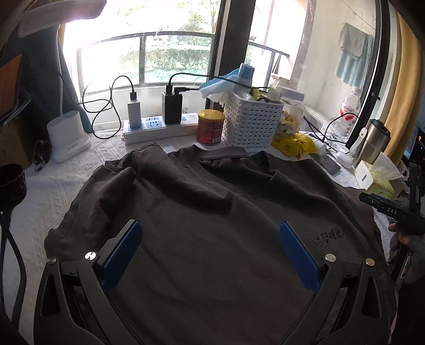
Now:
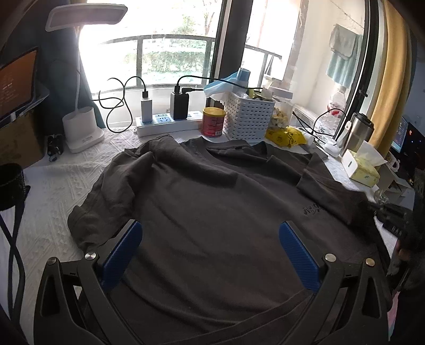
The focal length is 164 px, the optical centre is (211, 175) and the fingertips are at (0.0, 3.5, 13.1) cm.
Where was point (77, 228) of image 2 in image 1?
[53, 253]
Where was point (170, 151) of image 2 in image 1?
[154, 165]
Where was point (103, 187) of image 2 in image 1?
[79, 208]
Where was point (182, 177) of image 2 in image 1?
[166, 198]
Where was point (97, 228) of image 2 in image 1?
[71, 256]
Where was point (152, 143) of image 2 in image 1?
[135, 154]
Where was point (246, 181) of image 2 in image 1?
[244, 204]
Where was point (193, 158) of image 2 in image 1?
[180, 174]
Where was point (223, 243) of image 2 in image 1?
[208, 284]
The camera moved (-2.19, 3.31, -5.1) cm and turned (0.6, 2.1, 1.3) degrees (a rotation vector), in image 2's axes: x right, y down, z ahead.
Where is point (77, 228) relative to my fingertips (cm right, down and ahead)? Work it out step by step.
In image 1: (53, 253)
Lens distortion: too large to triangulate
Depth ~ 15.6 cm
Right of the camera ~ -17.9 cm
Down from the camera ~ 7.1 cm
Offset = (right, down, depth) - fingertips = (-17.9, 7.1, 15.6) - (0.0, 3.5, 13.1) = (-17.9, 3.6, 2.5) cm
Between the fingers? no
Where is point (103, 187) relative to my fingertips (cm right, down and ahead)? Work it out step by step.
In image 1: (79, 208)
Lens distortion: too large to triangulate
Depth ~ 21.6 cm
Right of the camera ~ -17.0 cm
Down from the camera ~ 1.9 cm
Offset = (right, down, depth) - fingertips = (-17.0, 1.9, 21.6) - (0.0, 3.5, 13.1) = (-17.0, -1.6, 8.5) cm
Between the fingers? no
